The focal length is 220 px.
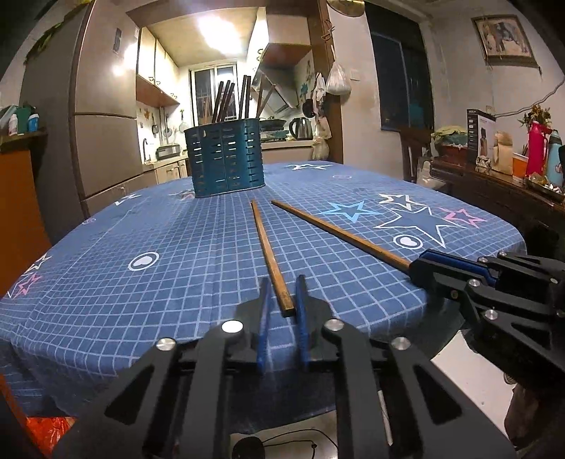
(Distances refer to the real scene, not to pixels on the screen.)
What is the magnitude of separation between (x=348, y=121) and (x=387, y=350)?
5.083 ft

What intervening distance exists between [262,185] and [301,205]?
0.532 feet

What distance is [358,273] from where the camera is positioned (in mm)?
143

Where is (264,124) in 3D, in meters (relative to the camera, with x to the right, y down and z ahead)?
(-0.189, -1.123, 2.023)

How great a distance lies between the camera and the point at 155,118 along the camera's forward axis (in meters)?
2.456

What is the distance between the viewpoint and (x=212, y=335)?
0.241 ft

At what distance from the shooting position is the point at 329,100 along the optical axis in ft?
4.185

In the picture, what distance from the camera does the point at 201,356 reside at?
0.202ft

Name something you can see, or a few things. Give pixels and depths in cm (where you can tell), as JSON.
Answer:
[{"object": "teal slotted utensil holder", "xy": [226, 159], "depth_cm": 38.3}, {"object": "blue star-patterned tablecloth", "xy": [148, 226], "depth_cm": 27.9}, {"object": "cluttered sideboard", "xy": [501, 184]}]

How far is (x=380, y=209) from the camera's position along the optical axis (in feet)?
0.823

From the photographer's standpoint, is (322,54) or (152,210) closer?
(152,210)

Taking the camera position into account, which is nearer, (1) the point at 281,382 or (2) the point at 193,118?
(1) the point at 281,382

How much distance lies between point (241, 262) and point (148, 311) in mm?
82

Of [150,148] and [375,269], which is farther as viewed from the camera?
[150,148]

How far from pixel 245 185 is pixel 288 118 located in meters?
2.313

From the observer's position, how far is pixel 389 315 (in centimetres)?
10.2

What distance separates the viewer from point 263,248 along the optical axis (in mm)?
181

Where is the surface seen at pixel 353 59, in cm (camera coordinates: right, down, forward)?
(50.6, -125.8, 112.9)
